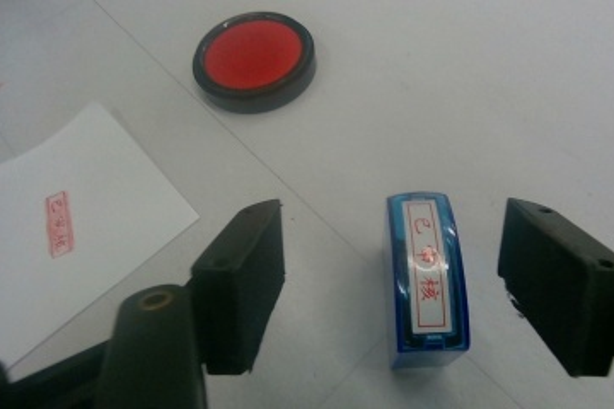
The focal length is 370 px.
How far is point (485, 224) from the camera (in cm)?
16.7
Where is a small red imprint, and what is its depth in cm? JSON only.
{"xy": [60, 229], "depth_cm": 17.7}
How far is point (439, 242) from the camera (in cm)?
10.3
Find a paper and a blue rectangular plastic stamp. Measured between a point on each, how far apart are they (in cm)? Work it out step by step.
Paper: pixel (94, 210), depth ≈ 18.1 cm
Blue rectangular plastic stamp: pixel (428, 331), depth ≈ 9.6 cm
Gap across the image ≈ 15.1 cm
Depth gap = 18.1 - 9.6 = 8.5 cm
Distance = sqrt(gap across the image^2 + depth gap^2) = sqrt(15.1^2 + 8.5^2) = 17.3 cm
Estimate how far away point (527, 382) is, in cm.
13.7
